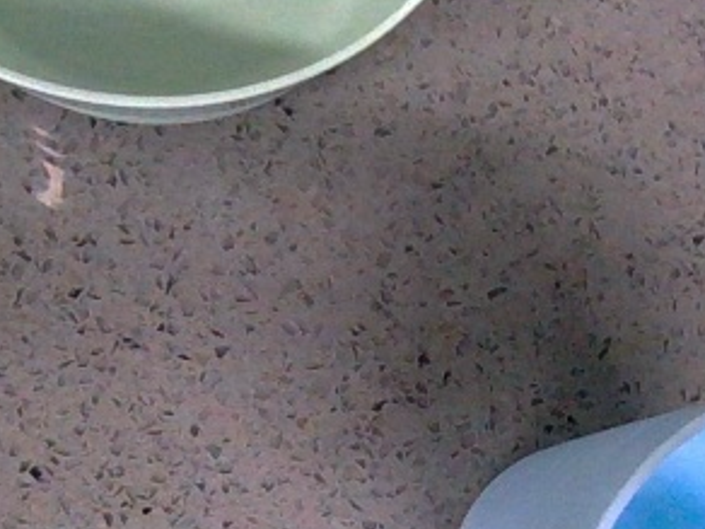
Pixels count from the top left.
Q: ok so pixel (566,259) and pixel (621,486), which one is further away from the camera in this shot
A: pixel (566,259)
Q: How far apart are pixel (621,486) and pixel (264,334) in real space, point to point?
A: approx. 95 mm
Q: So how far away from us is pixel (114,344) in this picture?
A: approx. 189 mm
